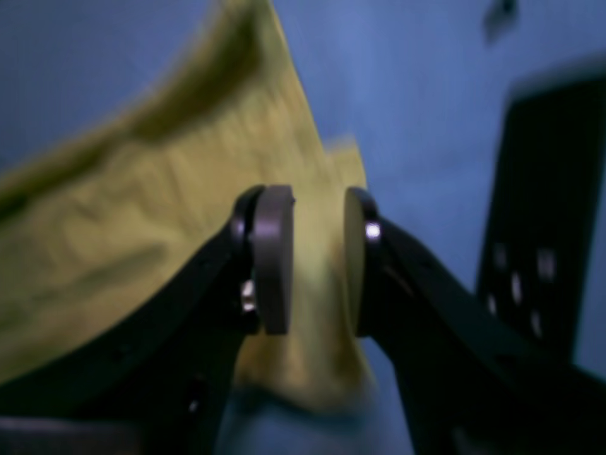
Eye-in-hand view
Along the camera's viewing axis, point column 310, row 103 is 20 centimeters out.
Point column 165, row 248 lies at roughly 24 centimeters from the camera.
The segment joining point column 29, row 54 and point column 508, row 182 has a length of 42 centimeters.
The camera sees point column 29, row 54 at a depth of 33 centimeters.
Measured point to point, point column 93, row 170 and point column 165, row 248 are 10 centimeters apart.
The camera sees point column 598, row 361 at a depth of 13 centimeters.
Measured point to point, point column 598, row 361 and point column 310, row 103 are 18 centimeters apart.
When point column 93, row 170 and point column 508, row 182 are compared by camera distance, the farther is point column 93, row 170.
